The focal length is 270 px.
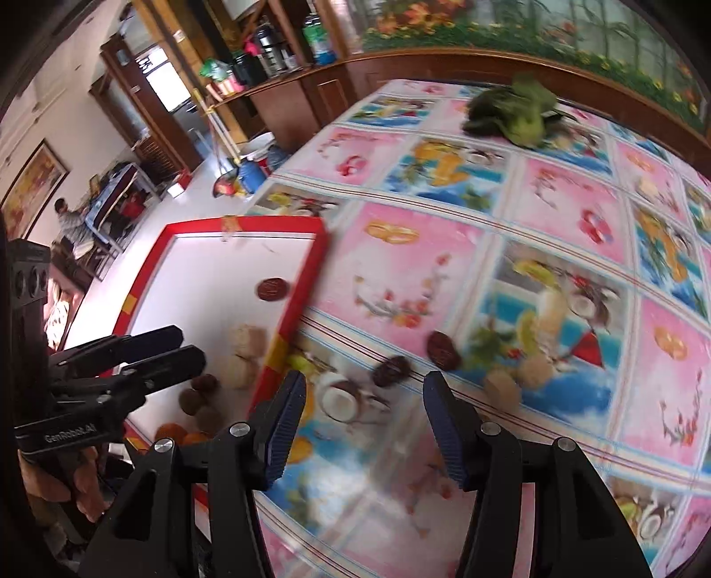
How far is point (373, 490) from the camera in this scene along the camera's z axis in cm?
14.8

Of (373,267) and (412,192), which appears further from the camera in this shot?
(412,192)

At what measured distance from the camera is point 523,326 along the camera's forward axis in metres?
0.172

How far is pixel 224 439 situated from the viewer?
0.227 feet

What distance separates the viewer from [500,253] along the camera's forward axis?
0.204 metres

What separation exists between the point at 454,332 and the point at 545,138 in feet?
1.069

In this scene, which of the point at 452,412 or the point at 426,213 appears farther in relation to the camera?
the point at 426,213

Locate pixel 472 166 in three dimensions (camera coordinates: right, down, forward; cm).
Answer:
(12.4, -15.8, 26.3)

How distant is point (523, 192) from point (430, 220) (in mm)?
110

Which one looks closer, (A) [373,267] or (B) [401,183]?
(A) [373,267]

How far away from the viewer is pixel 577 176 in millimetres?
221

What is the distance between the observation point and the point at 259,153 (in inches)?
57.94

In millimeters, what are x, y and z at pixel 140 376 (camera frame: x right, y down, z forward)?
(-114, 36, 102)

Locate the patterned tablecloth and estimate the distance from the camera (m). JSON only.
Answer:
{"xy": [556, 214], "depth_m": 0.206}

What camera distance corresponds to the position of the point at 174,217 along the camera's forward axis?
7.286 ft

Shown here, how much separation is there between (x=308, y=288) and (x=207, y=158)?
12.553 ft

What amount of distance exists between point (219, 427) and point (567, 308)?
28.8 cm

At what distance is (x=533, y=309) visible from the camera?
175mm

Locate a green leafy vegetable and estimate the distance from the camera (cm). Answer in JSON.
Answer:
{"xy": [516, 114], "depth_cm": 22.0}
